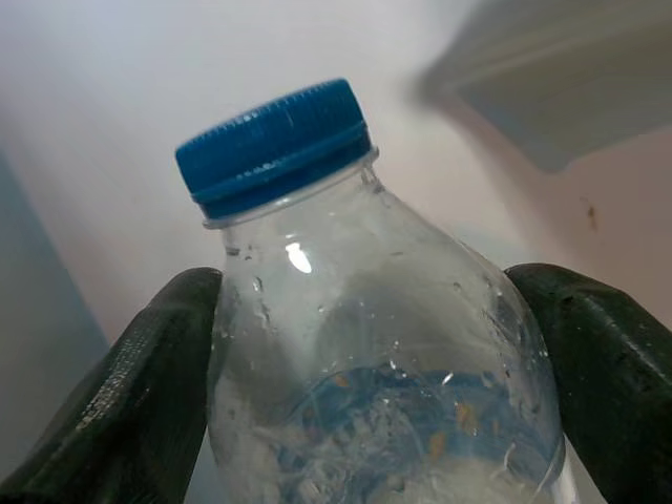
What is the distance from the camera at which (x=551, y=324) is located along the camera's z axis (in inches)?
2.98

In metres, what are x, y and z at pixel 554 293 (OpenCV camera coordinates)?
(0.039, 0.008, 0.076)

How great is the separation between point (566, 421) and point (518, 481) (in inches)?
0.64

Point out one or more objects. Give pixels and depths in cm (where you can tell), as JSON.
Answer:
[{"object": "blue cap", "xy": [274, 137], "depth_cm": 6.1}, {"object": "bottle", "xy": [377, 389]}]

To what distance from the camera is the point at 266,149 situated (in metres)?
0.061

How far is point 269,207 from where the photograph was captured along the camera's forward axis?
0.217 feet

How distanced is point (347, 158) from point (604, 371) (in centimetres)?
5.2

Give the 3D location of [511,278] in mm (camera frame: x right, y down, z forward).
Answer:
(35, 6, 86)

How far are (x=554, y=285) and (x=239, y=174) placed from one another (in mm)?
59

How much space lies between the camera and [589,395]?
69 mm

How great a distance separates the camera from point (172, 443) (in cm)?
7.2

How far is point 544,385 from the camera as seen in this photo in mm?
72

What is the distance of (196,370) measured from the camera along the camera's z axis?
0.074 m

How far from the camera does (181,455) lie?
0.075 meters

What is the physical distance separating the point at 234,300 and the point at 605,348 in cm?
5.9
